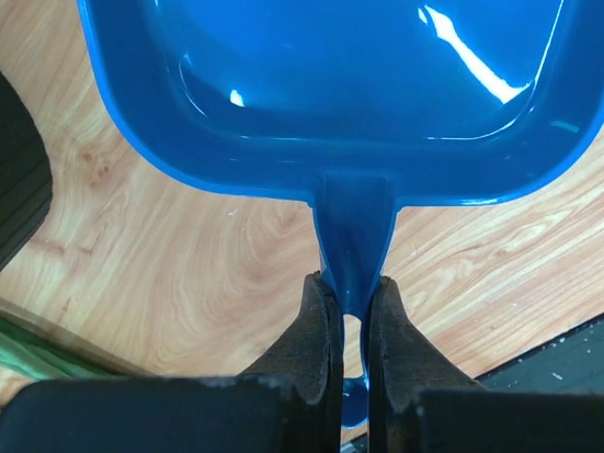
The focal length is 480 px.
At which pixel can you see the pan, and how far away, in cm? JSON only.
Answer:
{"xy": [350, 71], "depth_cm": 12.4}

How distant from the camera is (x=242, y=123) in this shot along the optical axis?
0.442ft

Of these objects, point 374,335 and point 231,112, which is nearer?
point 374,335

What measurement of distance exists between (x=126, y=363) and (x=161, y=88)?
0.33 meters

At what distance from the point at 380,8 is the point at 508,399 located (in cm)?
10.9

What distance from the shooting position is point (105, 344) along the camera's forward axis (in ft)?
1.31

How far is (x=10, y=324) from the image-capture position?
16.00 inches

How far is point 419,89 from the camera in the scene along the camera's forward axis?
12.3cm

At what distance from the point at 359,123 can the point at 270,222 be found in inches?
5.98

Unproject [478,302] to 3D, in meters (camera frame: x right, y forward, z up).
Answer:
(0.106, 0.273, -0.045)

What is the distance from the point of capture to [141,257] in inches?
12.68

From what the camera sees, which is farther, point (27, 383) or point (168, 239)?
point (27, 383)

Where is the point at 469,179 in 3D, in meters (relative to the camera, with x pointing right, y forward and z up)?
(0.043, 0.117, 0.012)

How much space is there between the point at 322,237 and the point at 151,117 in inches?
2.07

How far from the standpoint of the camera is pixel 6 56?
252 mm

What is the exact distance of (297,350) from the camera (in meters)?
0.09

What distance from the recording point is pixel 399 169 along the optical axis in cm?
12.3

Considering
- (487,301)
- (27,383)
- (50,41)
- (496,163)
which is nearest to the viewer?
(496,163)
